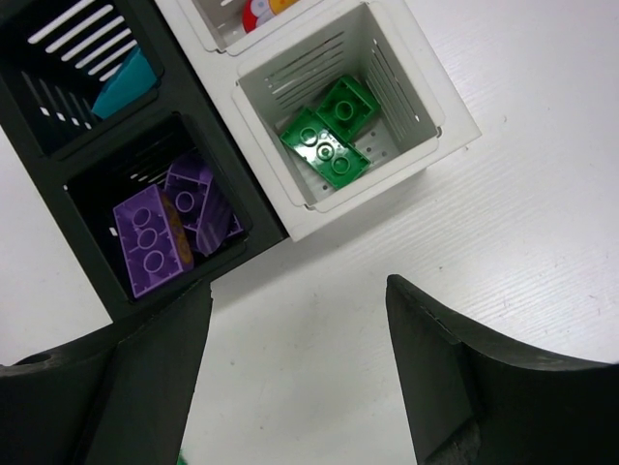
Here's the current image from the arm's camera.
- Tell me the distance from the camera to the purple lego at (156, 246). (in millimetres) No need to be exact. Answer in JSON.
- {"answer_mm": 219}
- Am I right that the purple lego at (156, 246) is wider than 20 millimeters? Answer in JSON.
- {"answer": true}
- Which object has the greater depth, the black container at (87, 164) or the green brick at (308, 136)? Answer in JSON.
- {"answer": "green brick"}
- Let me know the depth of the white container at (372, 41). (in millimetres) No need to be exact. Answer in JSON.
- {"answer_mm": 205}
